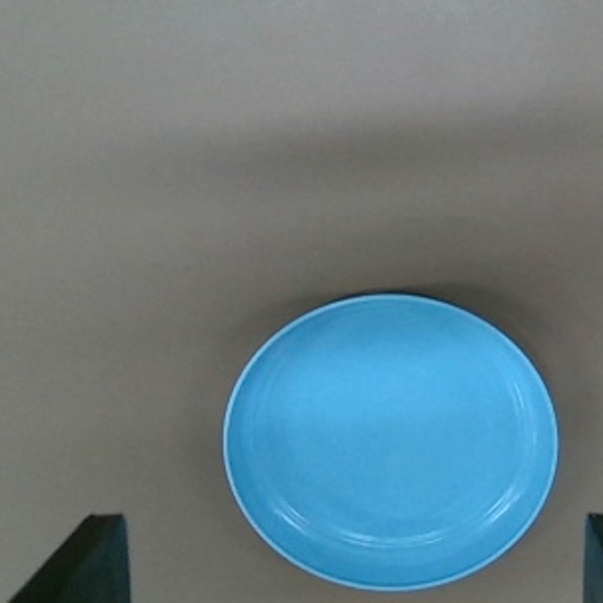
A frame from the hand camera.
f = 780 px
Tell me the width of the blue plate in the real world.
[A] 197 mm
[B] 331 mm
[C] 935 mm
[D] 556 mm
A

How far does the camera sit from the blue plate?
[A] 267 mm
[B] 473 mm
B

